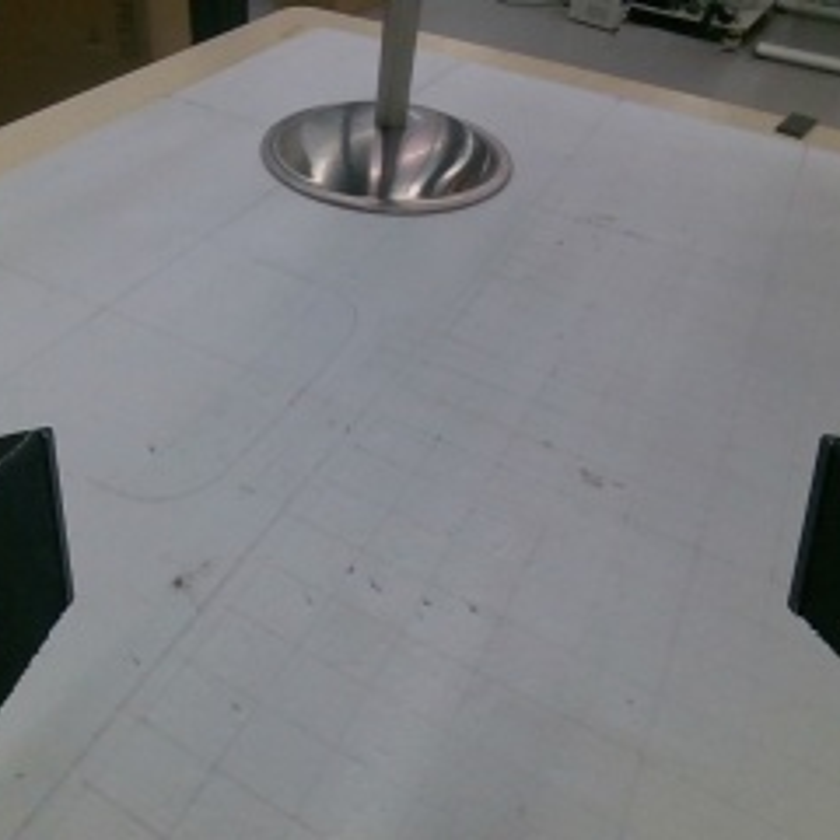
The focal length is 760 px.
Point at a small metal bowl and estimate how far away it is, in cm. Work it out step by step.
Location: (428, 166)
Opposite edges: (264, 157), (509, 157)
Apparent size = 509 - 264 = 245 px
Actual size ≈ 14.4 cm
Distance = focal length × actual size / apparent size = 760 × 14.4 / 245 = 44.7 cm
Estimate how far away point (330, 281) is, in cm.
35.5
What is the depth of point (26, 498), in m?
0.09
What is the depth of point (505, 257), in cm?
38.1
